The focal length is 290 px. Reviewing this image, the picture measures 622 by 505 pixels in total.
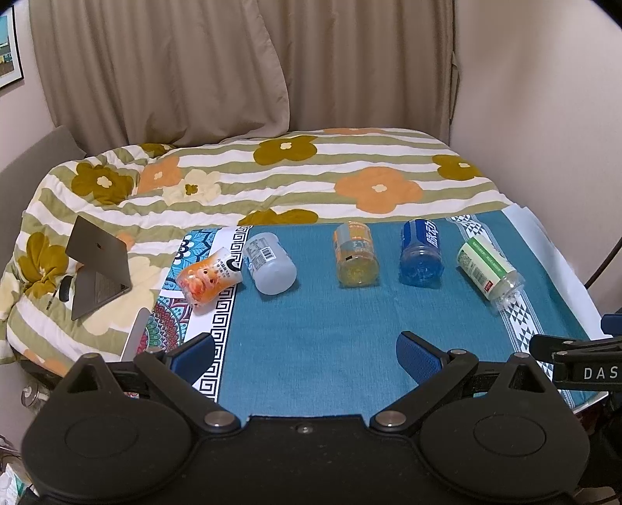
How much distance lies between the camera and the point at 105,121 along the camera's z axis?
45.13 inches

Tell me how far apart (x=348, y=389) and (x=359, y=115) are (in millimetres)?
1429

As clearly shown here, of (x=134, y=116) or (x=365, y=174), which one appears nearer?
(x=365, y=174)

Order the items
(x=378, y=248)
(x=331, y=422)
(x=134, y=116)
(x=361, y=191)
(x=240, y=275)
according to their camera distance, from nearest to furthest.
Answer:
(x=331, y=422) < (x=240, y=275) < (x=378, y=248) < (x=361, y=191) < (x=134, y=116)

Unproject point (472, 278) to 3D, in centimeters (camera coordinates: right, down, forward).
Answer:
(24.7, 1.4, 37.6)

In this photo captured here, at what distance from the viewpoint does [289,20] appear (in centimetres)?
96.0

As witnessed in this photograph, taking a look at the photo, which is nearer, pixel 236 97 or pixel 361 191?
pixel 361 191

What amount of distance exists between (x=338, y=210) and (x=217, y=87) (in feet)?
3.046

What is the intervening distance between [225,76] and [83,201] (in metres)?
0.841

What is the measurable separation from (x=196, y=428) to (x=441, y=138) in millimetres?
1662

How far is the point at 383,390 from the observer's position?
30.5 centimetres

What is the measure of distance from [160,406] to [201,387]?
0.963 feet

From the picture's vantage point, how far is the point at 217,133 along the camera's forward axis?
1.343 metres

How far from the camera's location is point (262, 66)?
1034mm

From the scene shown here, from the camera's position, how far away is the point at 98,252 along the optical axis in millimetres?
674

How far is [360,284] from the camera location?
40.6cm

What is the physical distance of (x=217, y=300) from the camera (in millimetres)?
410

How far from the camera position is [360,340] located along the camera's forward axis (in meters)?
0.353

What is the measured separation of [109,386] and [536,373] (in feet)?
0.448

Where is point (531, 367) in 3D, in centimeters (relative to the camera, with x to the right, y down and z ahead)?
(7.9, 3.4, 7.4)

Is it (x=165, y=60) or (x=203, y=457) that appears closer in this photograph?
(x=203, y=457)

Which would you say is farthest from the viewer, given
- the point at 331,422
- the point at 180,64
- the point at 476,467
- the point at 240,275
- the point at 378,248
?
the point at 180,64

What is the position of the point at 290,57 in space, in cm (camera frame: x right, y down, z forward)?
(-7.1, -101.3, 111.5)
